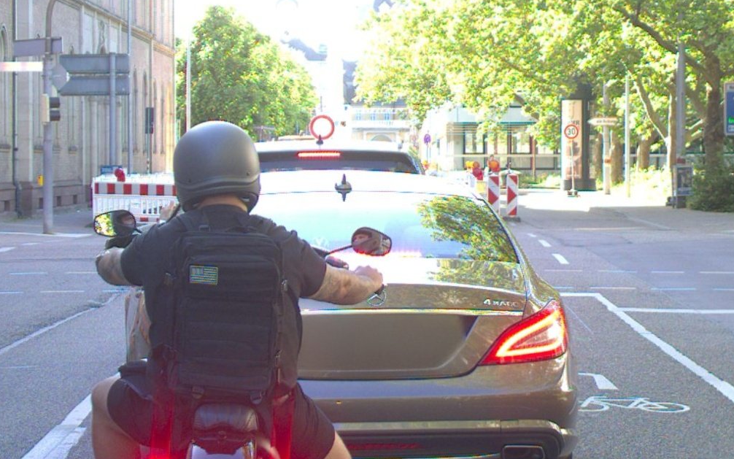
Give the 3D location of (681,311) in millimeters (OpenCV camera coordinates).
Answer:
(3111, 802, 24728)

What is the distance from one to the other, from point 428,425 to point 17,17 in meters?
49.3

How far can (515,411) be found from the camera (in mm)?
9660

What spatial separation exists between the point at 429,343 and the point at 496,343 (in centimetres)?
28

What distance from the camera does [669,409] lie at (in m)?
15.0

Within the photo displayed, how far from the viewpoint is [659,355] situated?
19.1m

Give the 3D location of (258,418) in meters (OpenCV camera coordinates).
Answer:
(-0.31, 0.53, 7.07)

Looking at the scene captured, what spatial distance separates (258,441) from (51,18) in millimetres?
54659

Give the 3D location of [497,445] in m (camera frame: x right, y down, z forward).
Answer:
(0.51, 0.83, 9.68)

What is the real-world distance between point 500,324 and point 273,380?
112 inches

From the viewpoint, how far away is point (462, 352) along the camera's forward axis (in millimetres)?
9656

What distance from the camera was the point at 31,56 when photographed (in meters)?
60.0

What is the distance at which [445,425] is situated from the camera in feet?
31.6

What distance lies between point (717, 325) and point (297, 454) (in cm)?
1597

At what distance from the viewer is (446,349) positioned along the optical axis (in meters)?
9.78

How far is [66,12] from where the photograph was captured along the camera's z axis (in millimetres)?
63874

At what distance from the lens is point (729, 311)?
24.8 metres

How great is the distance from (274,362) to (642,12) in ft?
227
